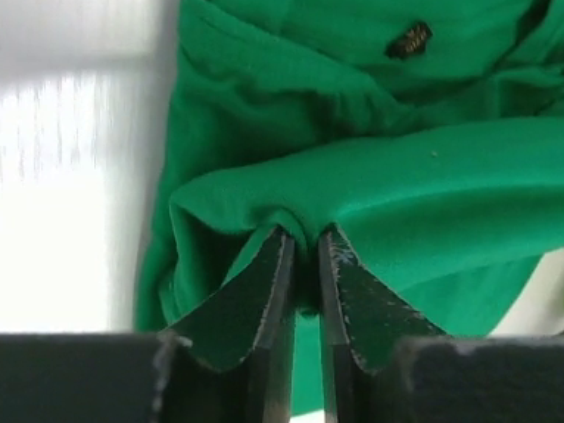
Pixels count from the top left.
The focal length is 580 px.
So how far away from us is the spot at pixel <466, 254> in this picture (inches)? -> 8.1 in.
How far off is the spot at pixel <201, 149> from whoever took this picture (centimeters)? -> 18.6 cm.
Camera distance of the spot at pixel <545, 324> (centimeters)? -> 55.5 cm.
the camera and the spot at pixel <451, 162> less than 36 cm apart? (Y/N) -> Y.
